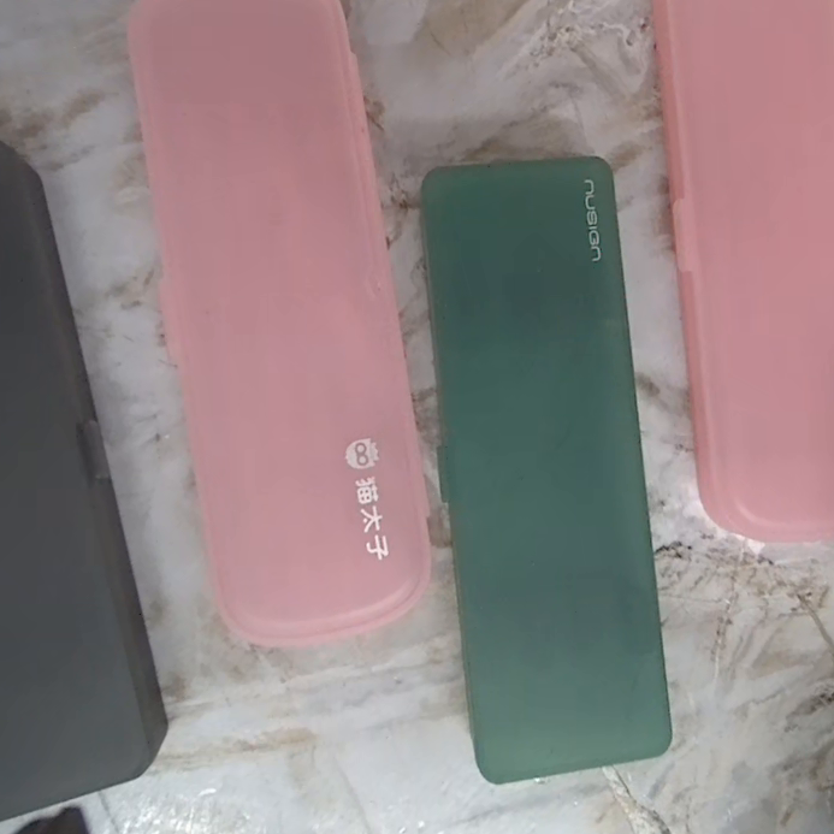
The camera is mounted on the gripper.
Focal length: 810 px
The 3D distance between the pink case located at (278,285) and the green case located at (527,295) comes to 0.085m.
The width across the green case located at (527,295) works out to 0.070m.
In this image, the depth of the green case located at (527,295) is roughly 0.280m.
